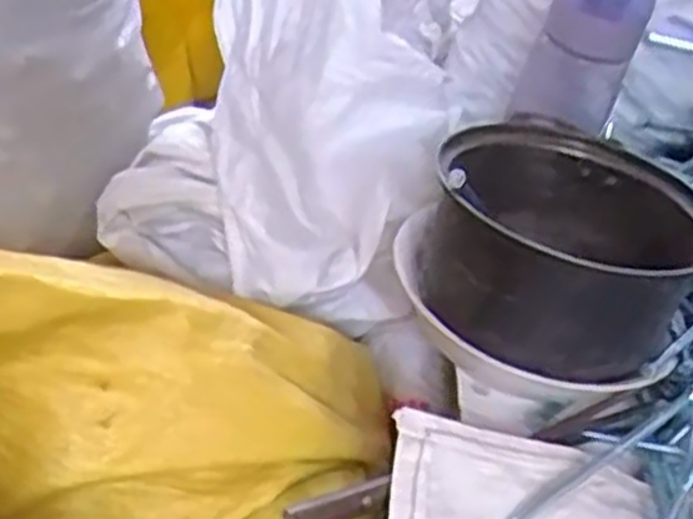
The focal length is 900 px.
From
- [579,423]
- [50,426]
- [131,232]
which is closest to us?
[50,426]

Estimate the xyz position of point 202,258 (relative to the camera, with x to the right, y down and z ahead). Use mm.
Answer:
(-104, 0, 653)

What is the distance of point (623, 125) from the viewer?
0.669 m

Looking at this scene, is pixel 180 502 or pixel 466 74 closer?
pixel 180 502

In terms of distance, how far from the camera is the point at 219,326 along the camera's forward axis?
1.697ft

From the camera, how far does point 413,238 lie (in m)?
0.618

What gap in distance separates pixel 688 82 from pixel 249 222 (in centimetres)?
32.2

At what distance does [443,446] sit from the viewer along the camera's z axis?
506mm

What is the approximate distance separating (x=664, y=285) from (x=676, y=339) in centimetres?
8.4

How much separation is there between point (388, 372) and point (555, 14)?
282 millimetres

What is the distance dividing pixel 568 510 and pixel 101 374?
26.5 cm

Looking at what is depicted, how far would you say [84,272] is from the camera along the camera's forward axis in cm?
48.6

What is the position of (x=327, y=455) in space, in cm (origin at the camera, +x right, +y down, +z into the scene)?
(-1.1, 11.9, 54.3)

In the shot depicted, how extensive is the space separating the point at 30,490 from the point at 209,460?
9.5 cm

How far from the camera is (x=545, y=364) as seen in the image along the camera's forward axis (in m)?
0.511

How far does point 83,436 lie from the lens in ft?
1.581

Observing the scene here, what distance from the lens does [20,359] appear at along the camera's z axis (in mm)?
476

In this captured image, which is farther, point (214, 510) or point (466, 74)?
point (466, 74)

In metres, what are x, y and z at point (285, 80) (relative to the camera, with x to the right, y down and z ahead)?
(-0.042, -0.124, 0.624)

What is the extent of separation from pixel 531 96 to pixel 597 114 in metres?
0.054

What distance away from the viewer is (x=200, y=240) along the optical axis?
0.646 metres

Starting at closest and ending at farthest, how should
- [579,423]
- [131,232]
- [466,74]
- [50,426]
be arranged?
[50,426] < [579,423] < [131,232] < [466,74]

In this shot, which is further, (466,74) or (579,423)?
(466,74)
